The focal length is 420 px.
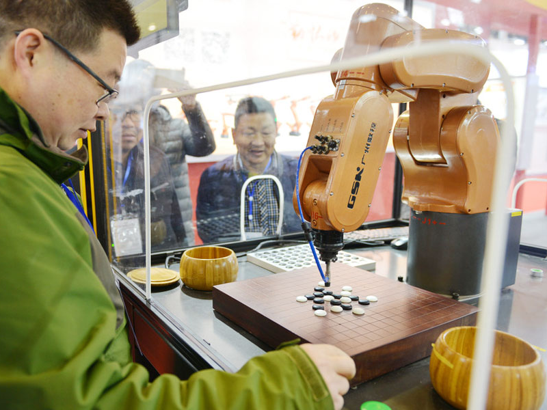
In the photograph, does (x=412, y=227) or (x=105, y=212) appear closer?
(x=412, y=227)

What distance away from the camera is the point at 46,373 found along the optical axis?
535 mm

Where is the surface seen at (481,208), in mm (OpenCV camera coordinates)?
(640, 9, 1291)

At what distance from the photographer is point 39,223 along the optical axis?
1.93 feet

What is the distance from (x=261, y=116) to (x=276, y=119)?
0.57 ft

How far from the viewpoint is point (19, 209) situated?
0.58m

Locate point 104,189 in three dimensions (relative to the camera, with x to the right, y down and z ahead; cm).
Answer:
(-75, -7, 184)

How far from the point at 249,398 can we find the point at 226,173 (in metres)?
2.73

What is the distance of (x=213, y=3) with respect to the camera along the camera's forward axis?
303cm

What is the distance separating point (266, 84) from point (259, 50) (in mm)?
276

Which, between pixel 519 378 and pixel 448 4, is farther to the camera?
pixel 448 4

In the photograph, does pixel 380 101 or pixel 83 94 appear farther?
pixel 380 101

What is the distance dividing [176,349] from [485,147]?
107 centimetres

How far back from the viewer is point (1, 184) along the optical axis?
584 millimetres

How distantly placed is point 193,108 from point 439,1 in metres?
1.81

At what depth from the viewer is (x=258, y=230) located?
290 centimetres

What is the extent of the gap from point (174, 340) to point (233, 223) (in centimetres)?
221

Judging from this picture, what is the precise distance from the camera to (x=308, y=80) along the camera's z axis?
3.52 meters

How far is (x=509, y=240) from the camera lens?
144 cm

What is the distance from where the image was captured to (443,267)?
133cm

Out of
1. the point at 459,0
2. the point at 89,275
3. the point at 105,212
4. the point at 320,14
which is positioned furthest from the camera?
the point at 320,14

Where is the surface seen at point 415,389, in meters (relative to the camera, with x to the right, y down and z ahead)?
(0.29, 0.38, 0.86)

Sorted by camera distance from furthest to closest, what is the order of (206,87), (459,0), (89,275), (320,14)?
(320,14)
(459,0)
(206,87)
(89,275)
